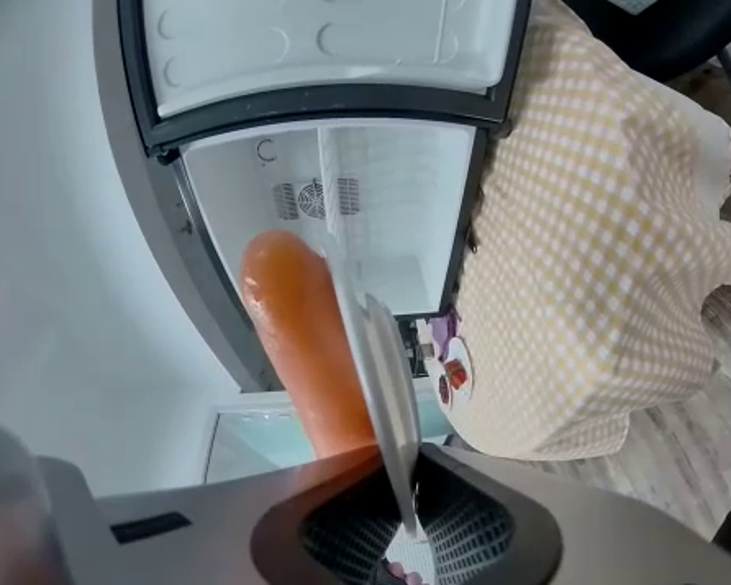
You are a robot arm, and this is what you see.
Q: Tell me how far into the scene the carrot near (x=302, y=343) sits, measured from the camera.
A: The picture puts the carrot near (x=302, y=343) at a depth of 9.7 cm.
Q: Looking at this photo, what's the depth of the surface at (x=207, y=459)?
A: From where the picture was taken, the surface at (x=207, y=459) is about 156.1 cm away.
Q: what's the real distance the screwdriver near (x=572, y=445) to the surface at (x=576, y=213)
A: I don't see a screwdriver.
